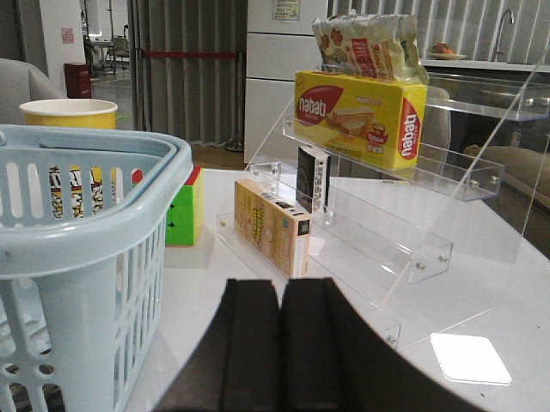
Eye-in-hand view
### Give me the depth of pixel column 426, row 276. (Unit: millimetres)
Approximately 391 mm.

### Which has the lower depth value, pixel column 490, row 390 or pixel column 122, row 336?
Going with pixel column 122, row 336.

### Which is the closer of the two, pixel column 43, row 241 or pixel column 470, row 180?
Pixel column 43, row 241.

